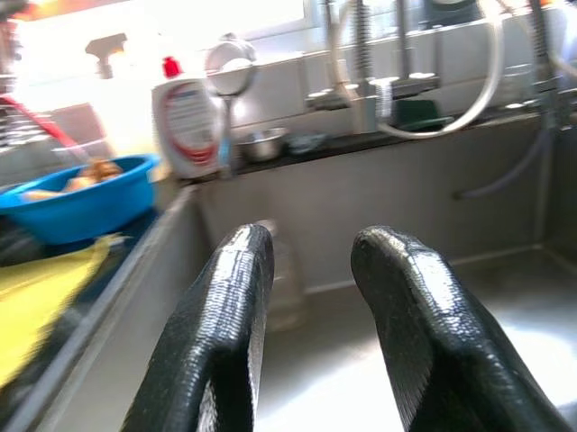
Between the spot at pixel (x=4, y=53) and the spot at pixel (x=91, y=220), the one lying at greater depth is the spot at pixel (x=4, y=53).
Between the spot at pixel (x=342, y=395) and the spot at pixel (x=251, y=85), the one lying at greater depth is the spot at pixel (x=251, y=85).
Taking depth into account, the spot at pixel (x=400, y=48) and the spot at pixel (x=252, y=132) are 23.7 centimeters apart.
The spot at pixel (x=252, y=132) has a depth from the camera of 54.3 centimeters.
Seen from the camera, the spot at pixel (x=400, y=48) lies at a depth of 48.5 centimeters.
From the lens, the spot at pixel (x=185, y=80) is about 47.6 centimeters away.
